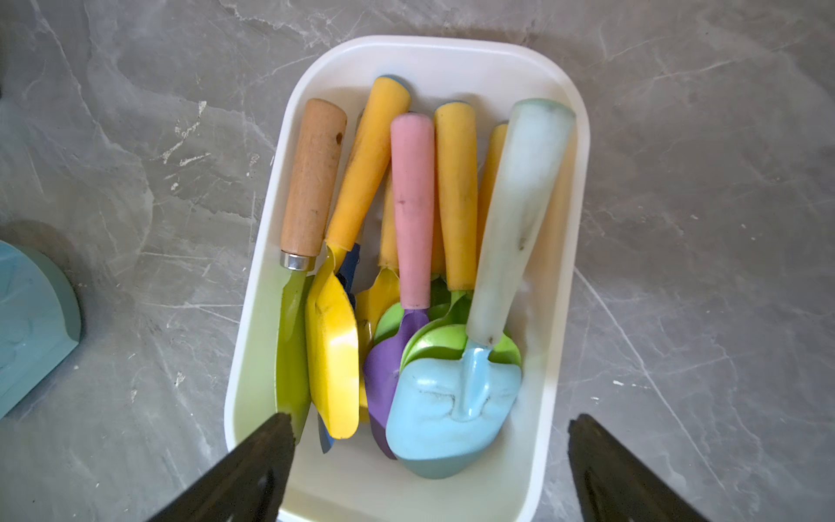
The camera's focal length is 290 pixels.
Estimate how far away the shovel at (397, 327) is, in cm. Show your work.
Physical span ≈ 19.9 cm
Endpoints: (383, 451), (422, 115)
Apparent span = √((422 − 383)² + (451 − 115)²) = 338 px
Depth = focal length × physical span ÷ apparent span = 290 × 19.9 ÷ 338 = 17.1 cm
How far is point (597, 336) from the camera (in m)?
0.197
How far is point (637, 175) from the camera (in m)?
0.203
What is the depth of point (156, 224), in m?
0.250
